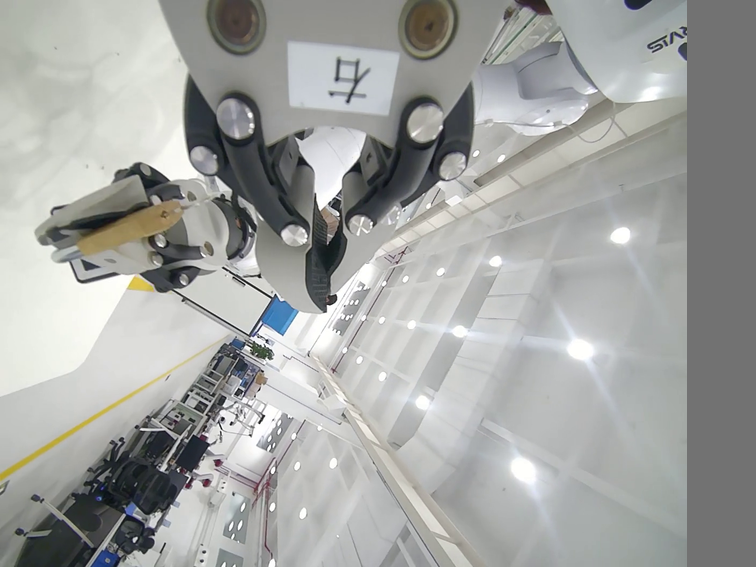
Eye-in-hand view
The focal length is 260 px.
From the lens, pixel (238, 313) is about 2.09 m away.
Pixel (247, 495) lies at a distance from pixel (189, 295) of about 5.87 m.
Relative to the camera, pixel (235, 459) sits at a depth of 5.68 m.
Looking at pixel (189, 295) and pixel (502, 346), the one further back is pixel (502, 346).
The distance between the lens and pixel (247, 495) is 5.64 m.
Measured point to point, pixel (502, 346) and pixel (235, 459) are 5.96 m apart.
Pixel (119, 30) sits 0.23 m from the camera.
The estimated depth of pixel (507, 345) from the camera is 2.88 m.
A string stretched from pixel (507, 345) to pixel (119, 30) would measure 3.56 m.
